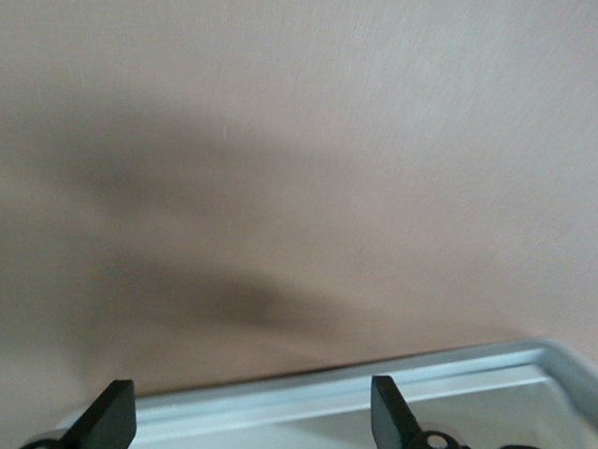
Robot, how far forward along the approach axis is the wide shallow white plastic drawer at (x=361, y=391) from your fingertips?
5.2 centimeters
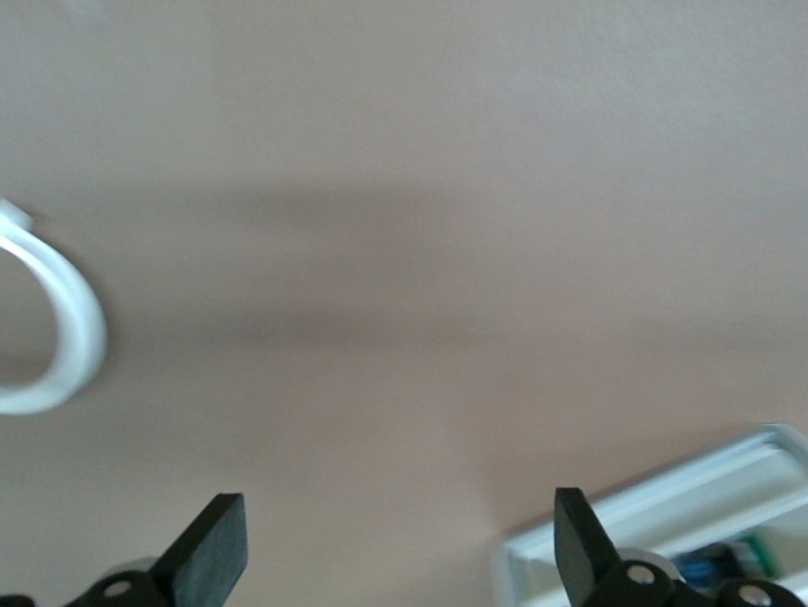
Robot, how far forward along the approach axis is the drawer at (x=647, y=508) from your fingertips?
29.4 centimeters
